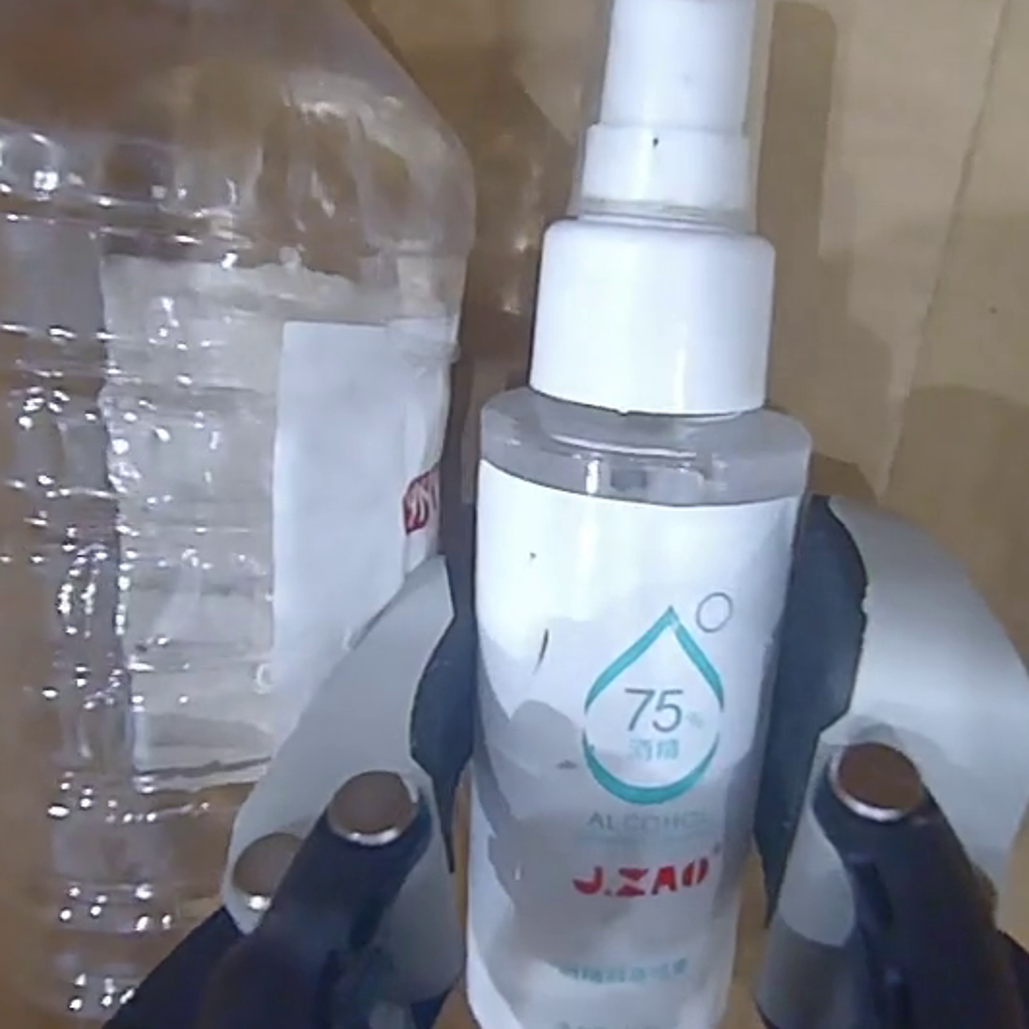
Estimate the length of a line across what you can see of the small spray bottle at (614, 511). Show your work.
Real span ≈ 3.6 cm
Edge pixels: (479, 503), (796, 522)
Span in the image = sqrt((796 - 479)^2 + (522 - 503)^2) = 318 px
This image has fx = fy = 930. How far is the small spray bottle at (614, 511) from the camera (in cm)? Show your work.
Depth = focal length * real span / span in the image = 930 * 3.6 / 318 = 10.5 cm
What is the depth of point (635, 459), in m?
0.096
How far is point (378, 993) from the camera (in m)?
0.077
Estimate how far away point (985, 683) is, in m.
0.093
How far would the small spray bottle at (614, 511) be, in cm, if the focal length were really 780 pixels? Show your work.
Depth = focal length * real span / span in the image = 780 * 3.6 / 318 = 8.8 cm
